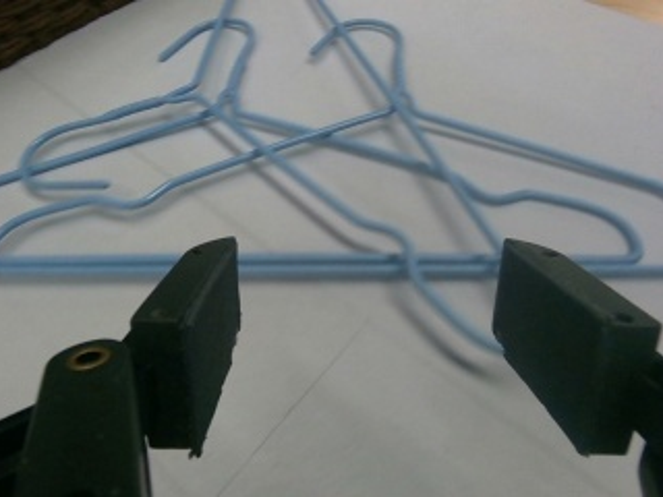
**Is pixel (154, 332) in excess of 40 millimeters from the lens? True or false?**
true

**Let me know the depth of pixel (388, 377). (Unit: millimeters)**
around 176 millimeters

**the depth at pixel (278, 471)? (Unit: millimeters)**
around 158 millimeters

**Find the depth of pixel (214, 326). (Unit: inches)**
around 3.1 inches

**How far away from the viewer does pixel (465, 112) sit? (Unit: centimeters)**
around 26.0 centimeters

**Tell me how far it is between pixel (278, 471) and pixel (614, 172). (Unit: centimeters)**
around 21.6 centimeters

